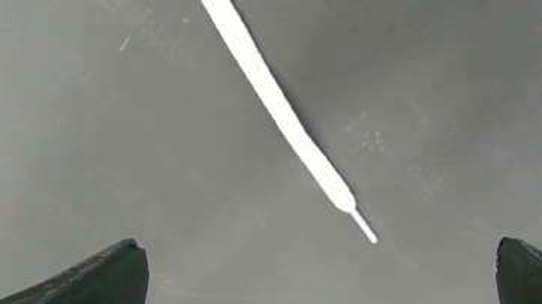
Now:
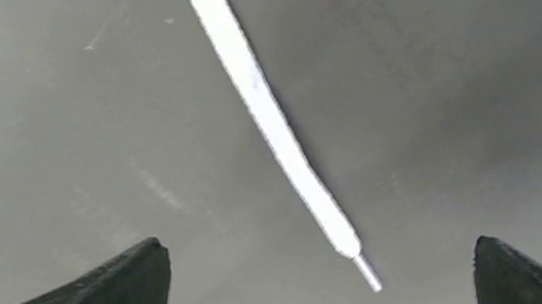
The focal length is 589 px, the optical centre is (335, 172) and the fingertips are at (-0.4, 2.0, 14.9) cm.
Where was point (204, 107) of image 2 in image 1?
[216, 90]
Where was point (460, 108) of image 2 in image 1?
[425, 71]
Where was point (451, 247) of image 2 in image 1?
[434, 195]
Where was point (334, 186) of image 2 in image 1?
[328, 150]
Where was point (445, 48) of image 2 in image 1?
[407, 22]
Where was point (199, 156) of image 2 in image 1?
[215, 134]
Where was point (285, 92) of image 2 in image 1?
[281, 70]
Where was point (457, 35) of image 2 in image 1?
[415, 10]
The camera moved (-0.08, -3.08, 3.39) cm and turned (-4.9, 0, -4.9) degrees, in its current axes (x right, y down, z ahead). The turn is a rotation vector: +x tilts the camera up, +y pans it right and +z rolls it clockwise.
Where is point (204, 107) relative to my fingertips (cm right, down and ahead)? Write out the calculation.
Match in image 1: (216, 90)
Lens distortion: small
Without the rotation = (216, 90) rotated by (4.9, 0, 4.9) degrees = (224, 28)
Shift in y = 28 - 107 = -79 px
Pixels from centre = 28 - 172 = -144 px
Depth = (focal length · move down - pixels from centre · move ahead) / shift = (589 · (-3.08) - (-144) · 3.39) / (-79) = (-1814.12 - (-488.16)) / (-79) = -1325.96 / (-79) = 16.8 cm
Right of the camera = (x - centre x) · depth / focal length = (204 - 335) · 16.8 / 589 = -3.7 cm
Down from the camera = (y - centre y) · depth / focal length = (107 - 172) · 16.8 / 589 = -1.9 cm
Offset = (right, down, depth) - fingertips = (-3.7, -1.9, 16.8) - (-0.4, 2.0, 14.9) = (-3.3, -3.9, 1.9) cm
Between the fingers? no
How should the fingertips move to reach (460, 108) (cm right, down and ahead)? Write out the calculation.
Match in image 1: (425, 71)
Lens distortion: small
Without the rotation = (425, 71) rotated by (4.9, 0, 4.9) degrees = (437, 27)
Shift in y = 27 - 108 = -81 px
Pixels from centre = 27 - 172 = -145 px
Depth = (focal length · move down - pixels from centre · move ahead) / shift = (589 · (-3.08) - (-145) · 3.39) / (-81) = (-1814.12 - (-491.55)) / (-81) = -1322.57 / (-81) = 16.3 cm
Right of the camera = (x - centre x) · depth / focal length = (460 - 335) · 16.3 / 589 = 3.5 cm
Down from the camera = (y - centre y) · depth / focal length = (108 - 172) · 16.3 / 589 = -1.8 cm
Offset = (right, down, depth) - fingertips = (3.5, -1.8, 16.3) - (-0.4, 2.0, 14.9) = (3.9, -3.8, 1.4) cm
Between the fingers? no
